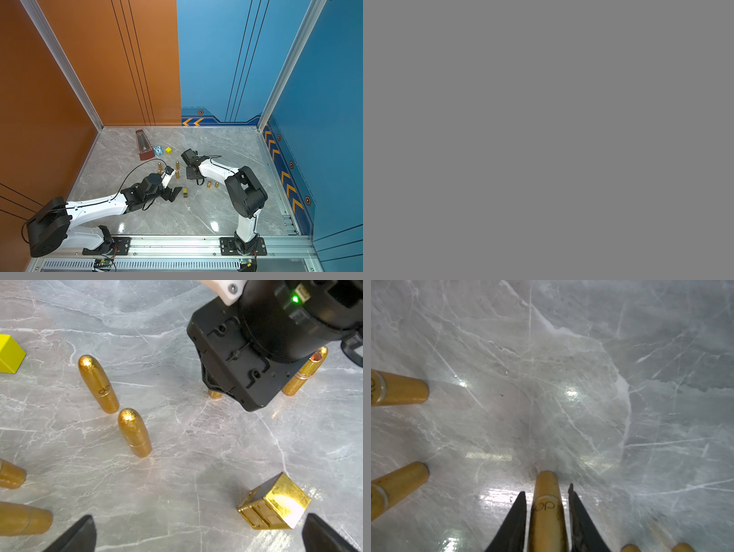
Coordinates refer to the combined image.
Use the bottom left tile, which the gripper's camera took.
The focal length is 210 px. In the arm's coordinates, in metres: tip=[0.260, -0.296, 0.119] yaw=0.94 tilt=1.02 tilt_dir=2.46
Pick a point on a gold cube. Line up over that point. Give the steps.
Gold cube: pixel (275, 503)
Going straight down, the gripper lands at: (190, 533)
Gap right in the image ~ 0.049 m
Gap up in the image ~ 0.013 m
Image right, in the arm's axes = (cos(yaw), sin(yaw)) = (cos(0.94), sin(0.94)) = (0.590, 0.808)
Image up, in the arm's axes = (-sin(yaw), cos(yaw)) = (-0.808, 0.590)
Move = gap right * image right + gap up * image up = 0.049 * (0.590, 0.808) + 0.013 * (-0.808, 0.590) = (0.018, 0.047) m
Target = tip + move = (0.260, -0.296) + (0.018, 0.047) = (0.278, -0.249) m
Length of the move = sqrt(0.018**2 + 0.047**2) = 0.050 m
Lined up before the move (within 0.02 m)? 0.050 >= 0.02, so no
